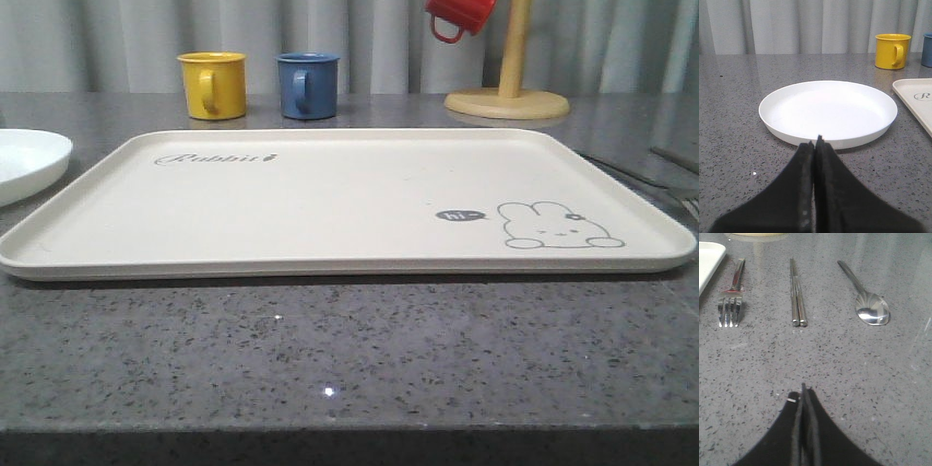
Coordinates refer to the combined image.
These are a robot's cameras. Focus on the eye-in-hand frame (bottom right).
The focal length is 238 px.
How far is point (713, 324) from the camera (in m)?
0.23
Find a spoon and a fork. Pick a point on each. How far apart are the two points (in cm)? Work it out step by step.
Spoon: pixel (869, 306), depth ≈ 27.2 cm
Fork: pixel (732, 296), depth ≈ 24.8 cm
Offset across the image ≈ 14.8 cm
Depth offset = 27.2 - 24.8 = 2.4 cm
Total distance = √(offset across the image² + depth offset²) = √(14.8² + 2.4²) = 15.0 cm
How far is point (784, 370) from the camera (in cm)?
18.5
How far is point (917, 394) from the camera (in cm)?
17.3
